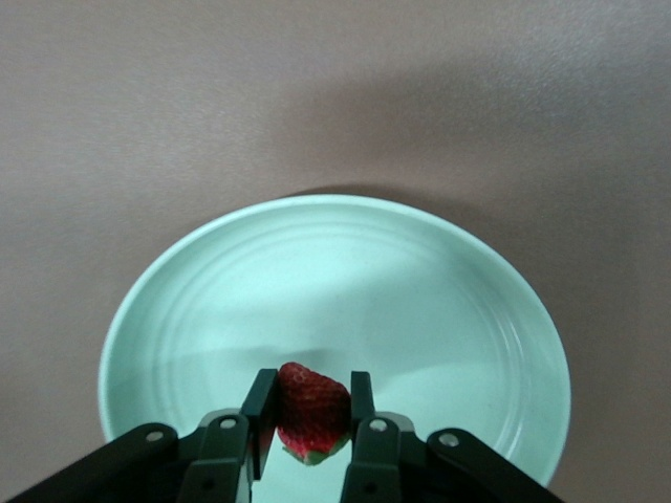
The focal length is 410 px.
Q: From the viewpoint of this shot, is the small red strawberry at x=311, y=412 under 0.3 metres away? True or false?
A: True
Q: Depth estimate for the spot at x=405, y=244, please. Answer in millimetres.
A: Depth: 165 millimetres.
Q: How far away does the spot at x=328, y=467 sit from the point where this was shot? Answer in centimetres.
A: Roughly 20.5 centimetres from the viewpoint.
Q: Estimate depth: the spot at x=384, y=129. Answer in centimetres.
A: Maybe 16.1 centimetres.
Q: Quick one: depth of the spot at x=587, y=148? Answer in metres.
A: 0.162 metres.
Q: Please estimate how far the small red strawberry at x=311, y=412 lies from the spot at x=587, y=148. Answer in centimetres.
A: Somewhere around 14.9 centimetres.
